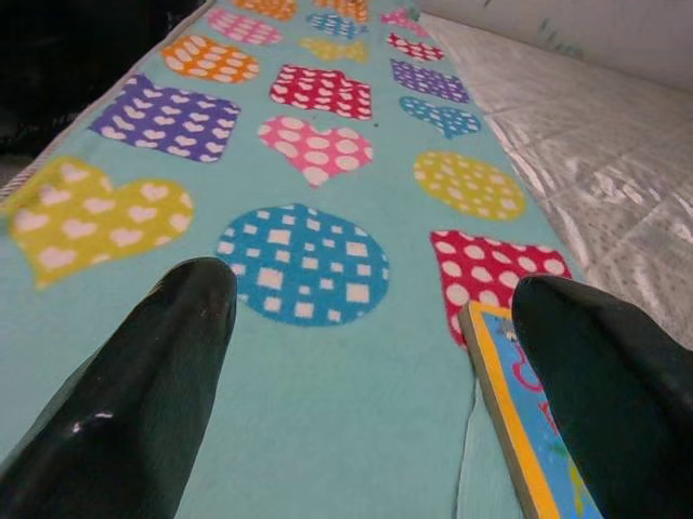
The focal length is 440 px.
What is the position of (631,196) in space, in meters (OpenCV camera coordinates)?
(0.391, -0.086, 0.615)

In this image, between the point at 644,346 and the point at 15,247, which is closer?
the point at 644,346

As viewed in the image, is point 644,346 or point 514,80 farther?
point 514,80

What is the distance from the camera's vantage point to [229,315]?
0.094 m

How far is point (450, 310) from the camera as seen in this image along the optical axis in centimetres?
33.5

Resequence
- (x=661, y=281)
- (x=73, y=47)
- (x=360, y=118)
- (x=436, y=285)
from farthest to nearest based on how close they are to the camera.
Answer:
(x=73, y=47), (x=360, y=118), (x=661, y=281), (x=436, y=285)

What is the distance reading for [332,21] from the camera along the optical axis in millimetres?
866

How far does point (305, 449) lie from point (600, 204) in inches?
20.04

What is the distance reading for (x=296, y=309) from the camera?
0.296 m

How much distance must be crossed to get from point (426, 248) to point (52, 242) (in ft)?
0.914

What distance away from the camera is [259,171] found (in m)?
0.411

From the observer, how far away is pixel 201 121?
1.476 feet

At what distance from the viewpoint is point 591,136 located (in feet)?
2.526

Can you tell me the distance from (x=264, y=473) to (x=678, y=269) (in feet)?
1.628

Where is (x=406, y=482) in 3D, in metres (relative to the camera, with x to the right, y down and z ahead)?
(0.028, 0.113, 0.220)

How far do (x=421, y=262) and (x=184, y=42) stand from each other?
0.451 m

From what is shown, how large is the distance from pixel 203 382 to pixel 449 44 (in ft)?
3.588

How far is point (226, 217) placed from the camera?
1.144 feet

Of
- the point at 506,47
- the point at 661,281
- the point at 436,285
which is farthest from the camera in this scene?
the point at 506,47

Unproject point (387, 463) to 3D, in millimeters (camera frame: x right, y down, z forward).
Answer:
(18, 106, 227)

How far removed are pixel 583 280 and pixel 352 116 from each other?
32.9cm

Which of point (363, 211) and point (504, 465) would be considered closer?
point (504, 465)

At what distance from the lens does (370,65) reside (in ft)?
2.390
